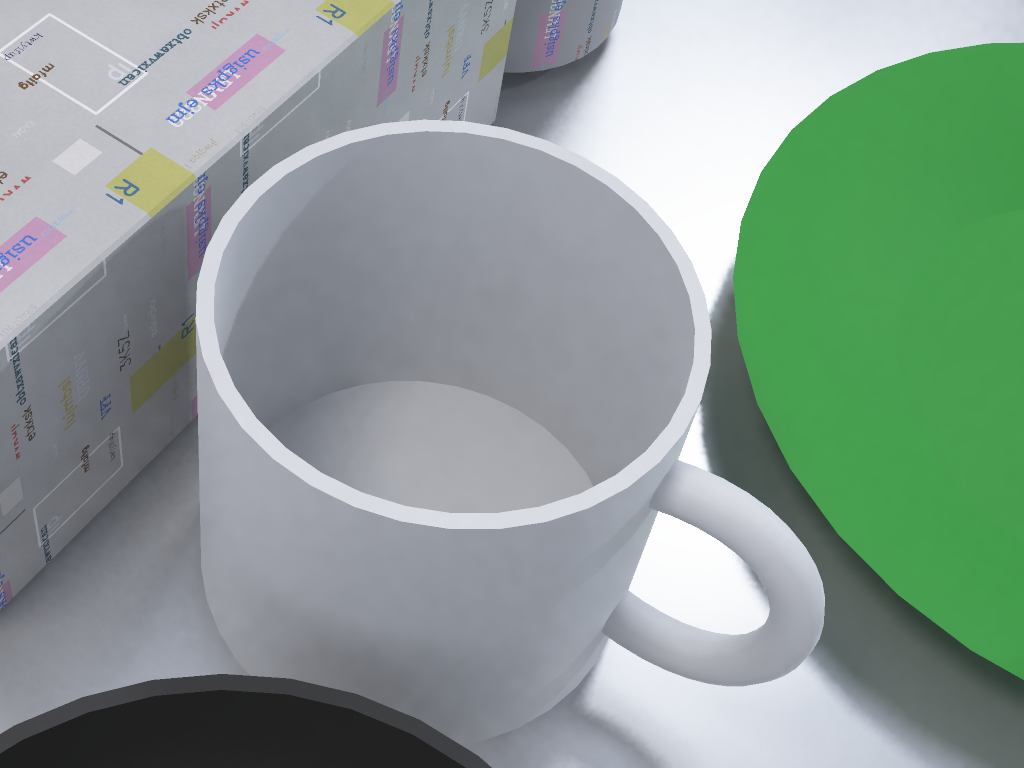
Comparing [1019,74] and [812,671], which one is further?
[1019,74]

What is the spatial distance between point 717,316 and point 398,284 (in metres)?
0.094

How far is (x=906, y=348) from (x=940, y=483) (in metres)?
0.040

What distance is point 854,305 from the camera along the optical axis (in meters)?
0.417

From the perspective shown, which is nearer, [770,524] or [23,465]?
[770,524]

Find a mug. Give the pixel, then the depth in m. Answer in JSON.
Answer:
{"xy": [461, 394], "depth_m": 0.392}

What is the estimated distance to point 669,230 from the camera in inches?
12.61

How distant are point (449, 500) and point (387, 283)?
5.0 cm

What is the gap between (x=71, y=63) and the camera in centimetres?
33.5

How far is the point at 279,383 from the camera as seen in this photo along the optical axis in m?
0.369

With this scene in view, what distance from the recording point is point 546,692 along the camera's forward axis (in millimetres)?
343

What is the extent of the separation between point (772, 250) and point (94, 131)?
165mm

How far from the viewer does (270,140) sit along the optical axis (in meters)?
0.341

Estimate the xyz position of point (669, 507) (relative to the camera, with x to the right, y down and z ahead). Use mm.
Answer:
(27, 22, 302)

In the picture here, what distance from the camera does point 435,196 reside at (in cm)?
34.2

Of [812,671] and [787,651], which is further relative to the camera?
[812,671]

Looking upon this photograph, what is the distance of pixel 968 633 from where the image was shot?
35.4 centimetres

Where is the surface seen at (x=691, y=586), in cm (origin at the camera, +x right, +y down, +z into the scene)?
(3.9, 4.4, 37.5)
